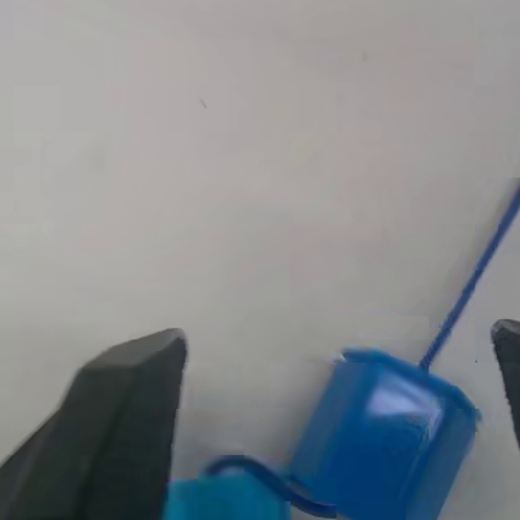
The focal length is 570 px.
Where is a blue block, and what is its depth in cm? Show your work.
Position in the image: (384, 445)
Opposite edges: (349, 519), (421, 369)
Size in pixels = √((421 - 349)² + (519 - 369)²) = 166 px
Physical size ≈ 3.0 cm
Distance = focal length × physical size / size in pixels = 570 × 3.0 / 166 = 10.3 cm
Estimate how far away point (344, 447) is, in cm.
10.5
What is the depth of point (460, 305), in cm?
12.8
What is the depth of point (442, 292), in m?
0.129
